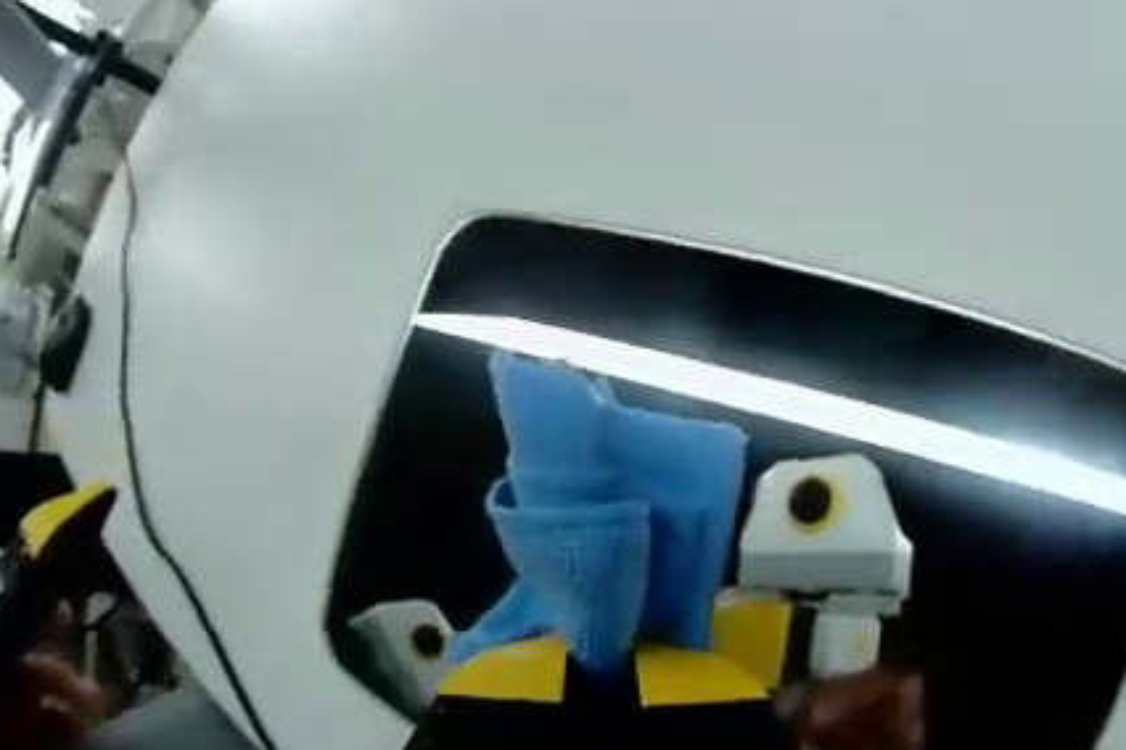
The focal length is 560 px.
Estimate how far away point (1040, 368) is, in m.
0.102
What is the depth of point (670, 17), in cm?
17.0
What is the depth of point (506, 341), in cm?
16.4
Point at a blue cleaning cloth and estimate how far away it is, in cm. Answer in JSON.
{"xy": [611, 508], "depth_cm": 9.8}
